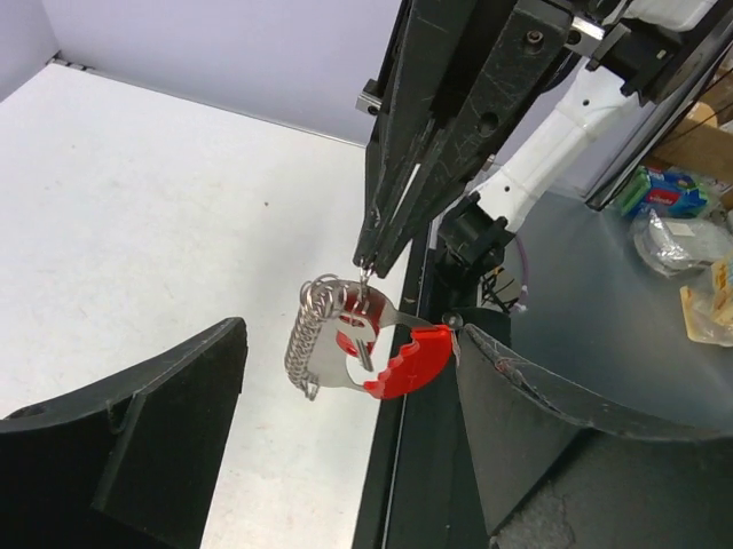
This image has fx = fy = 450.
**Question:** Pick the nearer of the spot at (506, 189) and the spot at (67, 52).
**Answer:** the spot at (506, 189)

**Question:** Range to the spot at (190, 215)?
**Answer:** approximately 65.5 cm

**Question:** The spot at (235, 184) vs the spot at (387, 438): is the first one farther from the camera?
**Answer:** yes

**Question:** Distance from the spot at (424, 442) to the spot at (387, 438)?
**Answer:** approximately 4.4 cm

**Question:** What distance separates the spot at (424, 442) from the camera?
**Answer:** approximately 52.9 cm

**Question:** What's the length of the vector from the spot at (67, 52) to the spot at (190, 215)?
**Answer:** approximately 47.9 cm

